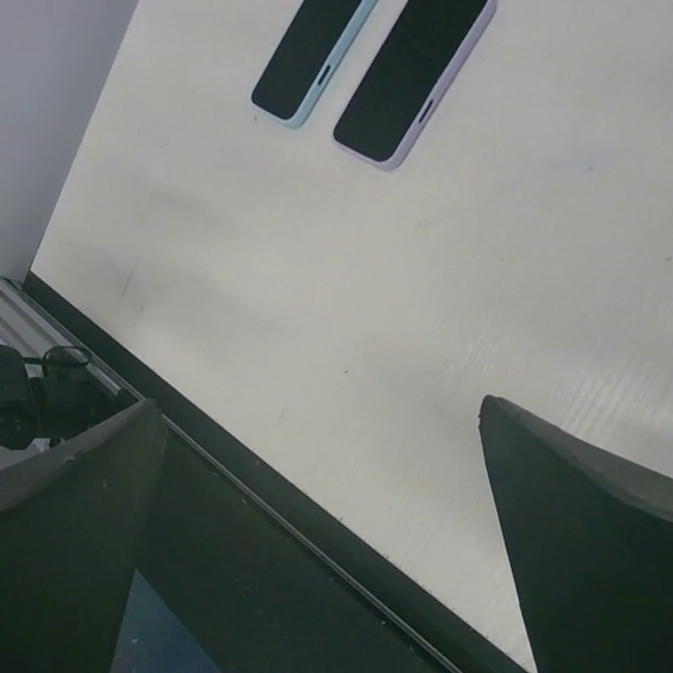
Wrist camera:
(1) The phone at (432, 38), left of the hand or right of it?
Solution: Right
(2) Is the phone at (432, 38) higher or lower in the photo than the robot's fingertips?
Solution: Higher
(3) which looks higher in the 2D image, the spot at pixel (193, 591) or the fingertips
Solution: The fingertips
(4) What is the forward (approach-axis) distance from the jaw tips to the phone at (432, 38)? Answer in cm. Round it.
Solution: 37 cm
